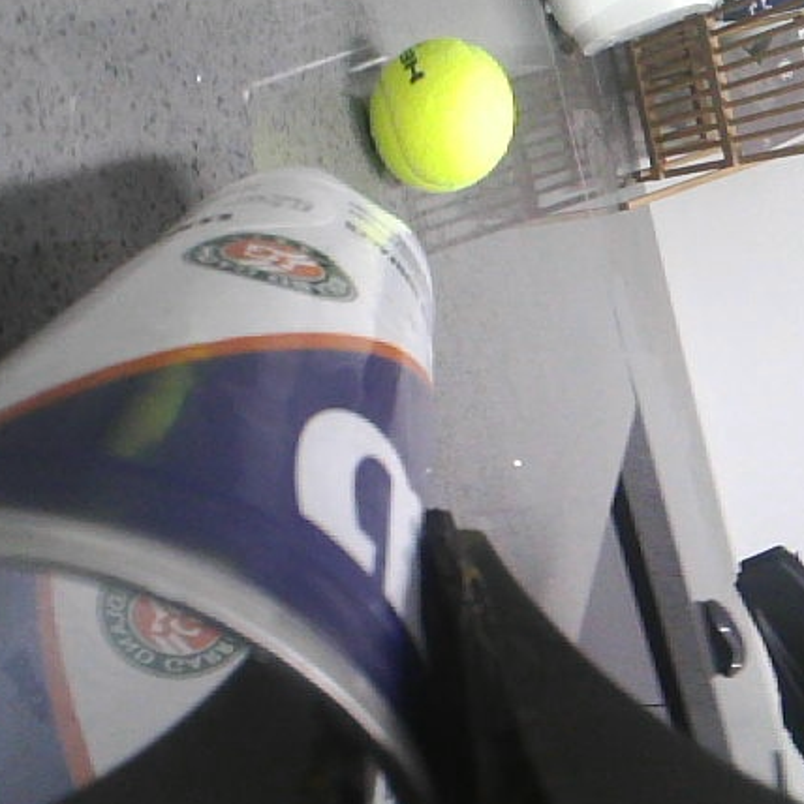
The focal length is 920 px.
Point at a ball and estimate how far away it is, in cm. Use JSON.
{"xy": [444, 111], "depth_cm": 39.5}
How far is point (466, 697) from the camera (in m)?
0.086
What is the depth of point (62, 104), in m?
0.229
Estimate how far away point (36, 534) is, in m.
0.086
